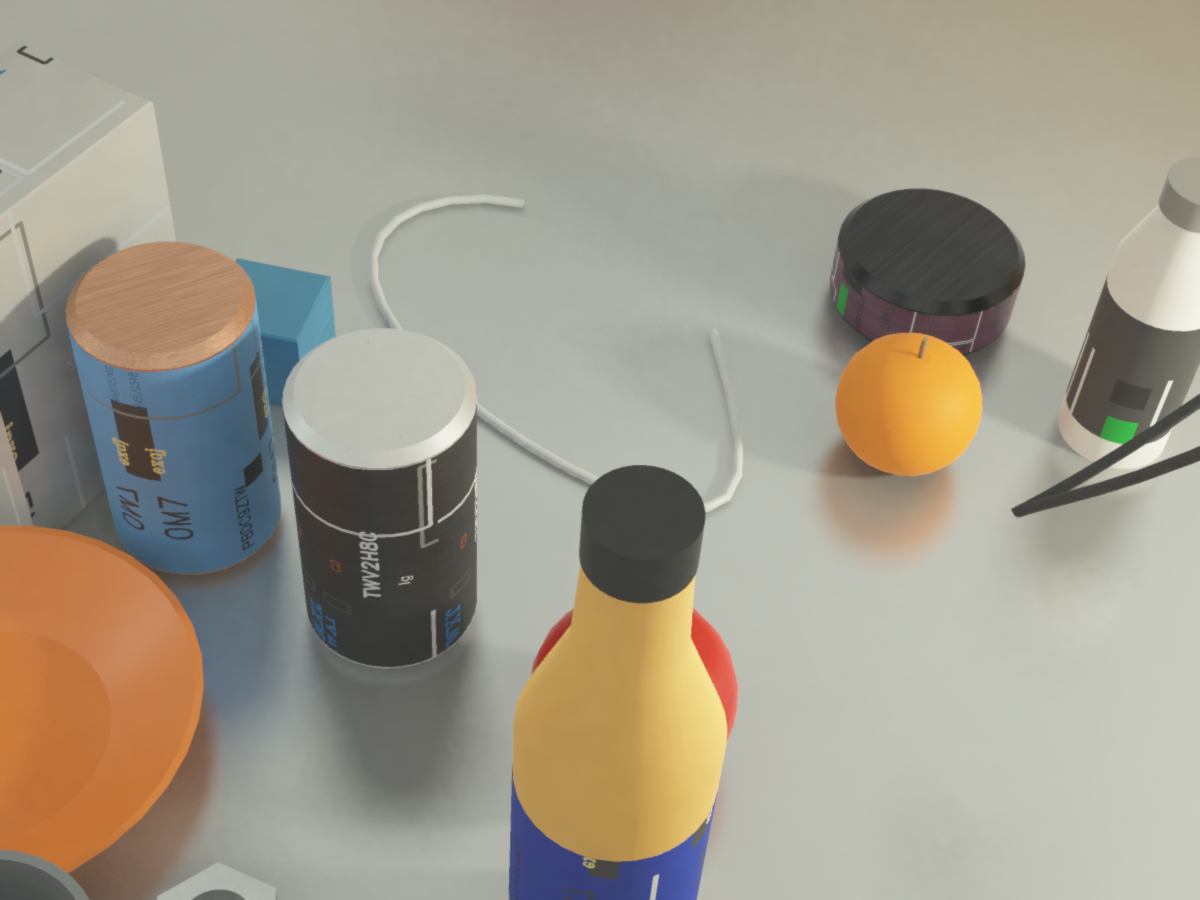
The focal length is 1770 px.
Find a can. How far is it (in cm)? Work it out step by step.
Pixel: (385, 494)
Edge pixels: (293, 498), (476, 498)
Apparent size = 476 - 293 = 183 px
Actual size ≈ 6.4 cm
Depth = focal length * actual size / apparent size = 1770 * 6.4 / 183 = 61.9 cm
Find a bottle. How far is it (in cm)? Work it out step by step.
Pixel: (621, 711)
Edge pixels: (527, 681), (713, 686)
Apparent size = sqrt((713 - 527)^2 + (686 - 681)^2) = 186 px
Actual size ≈ 5.1 cm
Depth = focal length * actual size / apparent size = 1770 * 5.1 / 186 = 48.5 cm
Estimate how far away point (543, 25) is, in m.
0.957
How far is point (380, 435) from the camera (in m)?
0.586
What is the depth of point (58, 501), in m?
0.697
